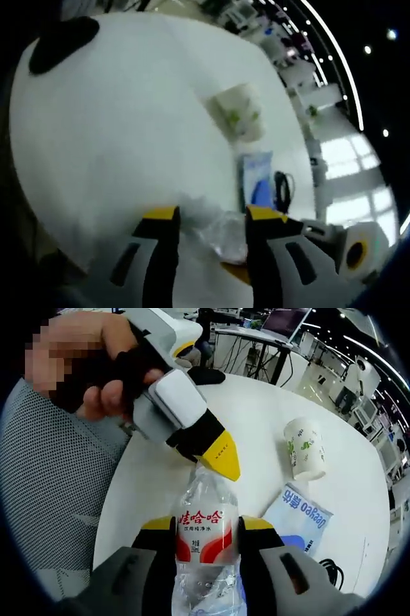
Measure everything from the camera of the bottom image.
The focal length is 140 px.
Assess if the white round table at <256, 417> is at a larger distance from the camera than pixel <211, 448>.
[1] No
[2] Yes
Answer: [2]
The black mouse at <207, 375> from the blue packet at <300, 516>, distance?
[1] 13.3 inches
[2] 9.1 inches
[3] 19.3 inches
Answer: [1]
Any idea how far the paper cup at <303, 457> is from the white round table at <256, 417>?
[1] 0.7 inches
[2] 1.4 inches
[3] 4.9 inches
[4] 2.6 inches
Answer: [3]
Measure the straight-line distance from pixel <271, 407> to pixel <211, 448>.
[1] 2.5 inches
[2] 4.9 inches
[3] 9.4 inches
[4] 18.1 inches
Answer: [3]
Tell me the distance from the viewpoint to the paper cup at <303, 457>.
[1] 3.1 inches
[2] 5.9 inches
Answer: [2]
